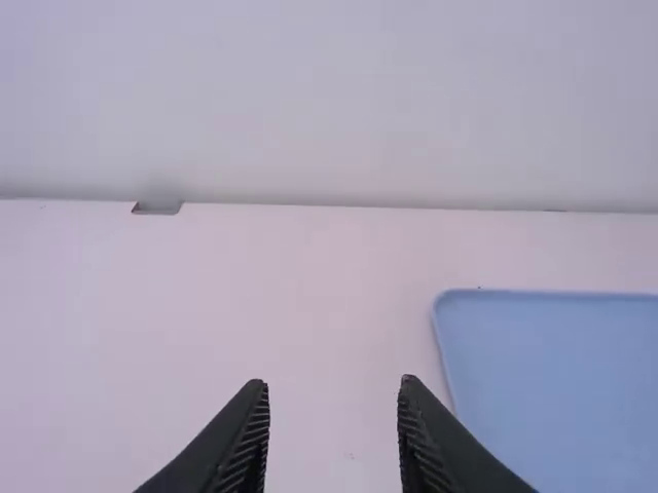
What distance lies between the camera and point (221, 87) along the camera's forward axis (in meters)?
0.492

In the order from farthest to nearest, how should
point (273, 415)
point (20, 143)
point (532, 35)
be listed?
point (20, 143), point (532, 35), point (273, 415)

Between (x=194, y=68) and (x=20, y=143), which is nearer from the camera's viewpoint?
(x=194, y=68)

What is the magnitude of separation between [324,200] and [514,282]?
0.279 metres

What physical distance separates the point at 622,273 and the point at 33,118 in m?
0.759

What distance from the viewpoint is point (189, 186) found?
0.580 m

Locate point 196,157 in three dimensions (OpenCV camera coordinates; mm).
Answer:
(-183, -129, 552)

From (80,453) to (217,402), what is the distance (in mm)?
103

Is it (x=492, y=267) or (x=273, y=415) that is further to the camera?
(x=492, y=267)

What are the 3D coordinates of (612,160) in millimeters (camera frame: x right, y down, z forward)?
(386, -124, 546)

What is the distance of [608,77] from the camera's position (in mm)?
479

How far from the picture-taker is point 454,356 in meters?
0.370

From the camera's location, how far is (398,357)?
371 millimetres

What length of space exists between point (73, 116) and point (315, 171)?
1.054 feet

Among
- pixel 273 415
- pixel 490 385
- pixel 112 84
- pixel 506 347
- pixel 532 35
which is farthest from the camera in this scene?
pixel 112 84

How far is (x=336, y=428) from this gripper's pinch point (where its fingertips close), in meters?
0.246

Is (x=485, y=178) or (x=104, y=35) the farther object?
(x=485, y=178)

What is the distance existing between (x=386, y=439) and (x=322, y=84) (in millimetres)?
394

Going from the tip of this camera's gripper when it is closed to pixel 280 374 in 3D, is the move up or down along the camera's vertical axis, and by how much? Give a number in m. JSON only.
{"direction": "down", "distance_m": 0.074}

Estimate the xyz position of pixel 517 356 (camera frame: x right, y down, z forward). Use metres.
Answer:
(0.174, 0.098, 0.372)

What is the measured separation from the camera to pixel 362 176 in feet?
1.854

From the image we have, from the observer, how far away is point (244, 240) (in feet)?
1.651

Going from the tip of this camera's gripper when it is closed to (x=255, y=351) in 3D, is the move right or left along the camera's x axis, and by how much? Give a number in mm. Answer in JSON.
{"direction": "left", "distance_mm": 70}

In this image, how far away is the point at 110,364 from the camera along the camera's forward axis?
0.358m

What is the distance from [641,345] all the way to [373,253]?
0.928 ft

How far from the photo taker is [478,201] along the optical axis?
0.589 metres

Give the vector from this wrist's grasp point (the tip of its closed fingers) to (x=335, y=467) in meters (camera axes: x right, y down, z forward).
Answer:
(0.003, 0.124, 0.199)
